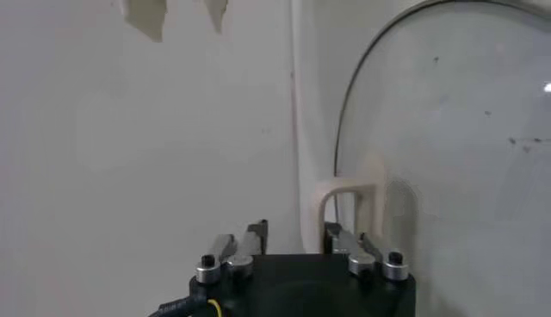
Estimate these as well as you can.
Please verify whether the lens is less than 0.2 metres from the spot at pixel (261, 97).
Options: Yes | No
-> No
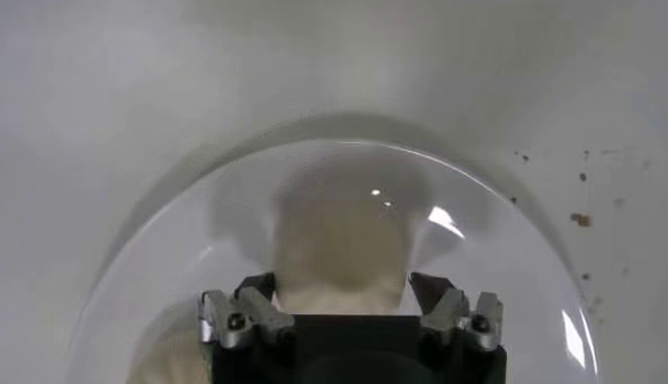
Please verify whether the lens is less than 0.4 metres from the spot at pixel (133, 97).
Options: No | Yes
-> Yes
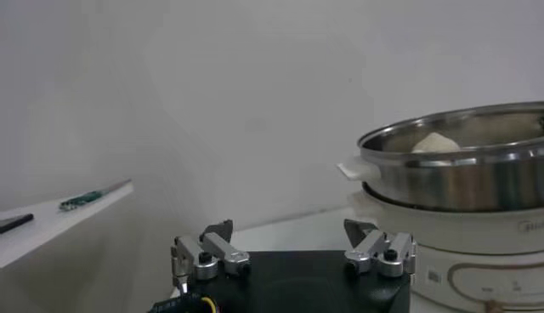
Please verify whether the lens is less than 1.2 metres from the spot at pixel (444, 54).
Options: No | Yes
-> Yes
